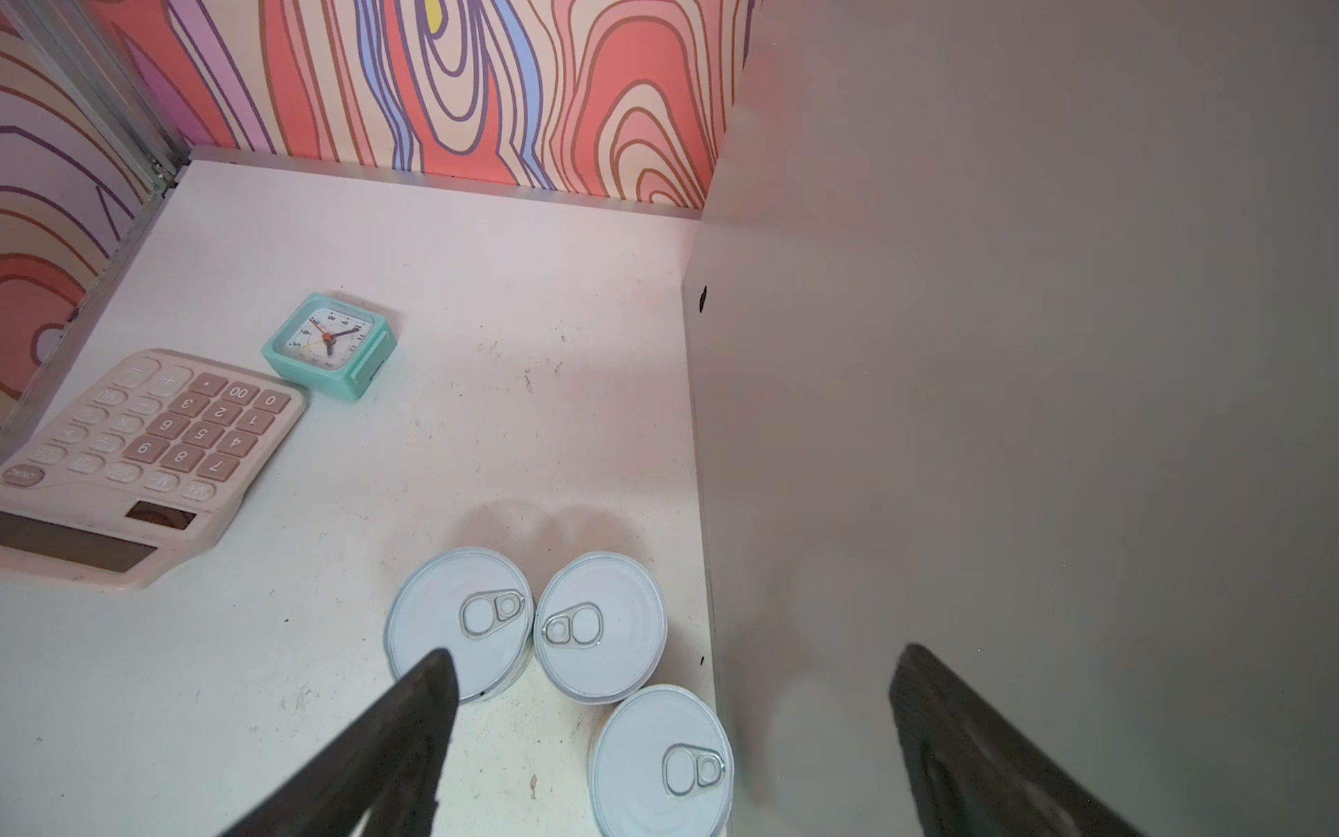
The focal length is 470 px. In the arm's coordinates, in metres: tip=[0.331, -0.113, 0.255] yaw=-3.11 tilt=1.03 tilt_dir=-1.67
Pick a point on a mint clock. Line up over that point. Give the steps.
Mint clock: pixel (330, 344)
Spot straight below the gripper: (593, 705)
Gap right in the picture ~ -0.209 m
Gap up in the picture ~ 0.217 m
Picture right, in the arm's axes = (cos(yaw), sin(yaw)) = (cos(-3.11), sin(-3.11)) = (-1.000, -0.032)
Picture up, in the arm's axes = (-sin(yaw), cos(yaw)) = (0.032, -1.000)
Move = gap right * picture right + gap up * picture up = -0.209 * (-1.000, -0.032) + 0.217 * (0.032, -1.000) = (0.216, -0.210) m
New position = tip + move = (0.331, -0.113) + (0.216, -0.210) = (0.547, -0.323) m
Distance to move = sqrt(0.216**2 + (-0.210)**2) = 0.301 m
Lined up to begin with (within 0.02 m)? 0.301 >= 0.02, so no
